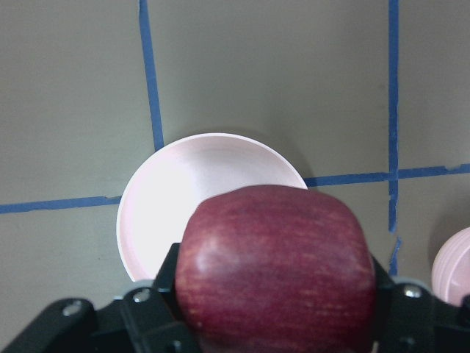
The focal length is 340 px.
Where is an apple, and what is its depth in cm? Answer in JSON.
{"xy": [275, 276], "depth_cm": 11.1}
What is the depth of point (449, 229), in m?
0.369
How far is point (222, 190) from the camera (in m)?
0.355
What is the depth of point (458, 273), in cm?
33.6
